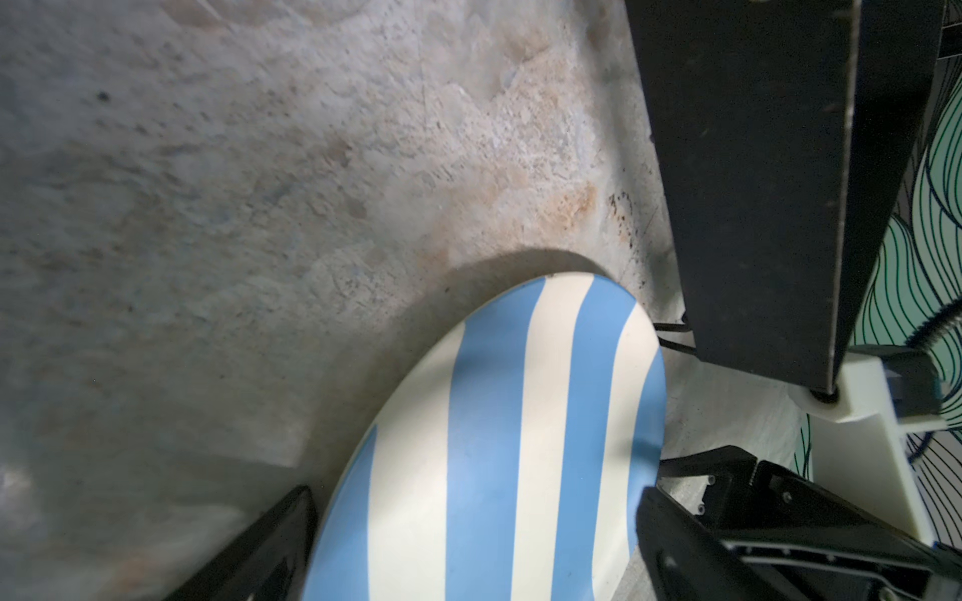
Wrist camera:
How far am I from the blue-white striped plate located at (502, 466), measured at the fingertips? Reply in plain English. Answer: Right now, the blue-white striped plate is 39 millimeters from the gripper tips.
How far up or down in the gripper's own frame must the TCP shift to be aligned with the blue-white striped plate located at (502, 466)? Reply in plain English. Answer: The TCP, moving up or down in the tool frame to center on the blue-white striped plate located at (502, 466), needs to go 22 millimeters down.
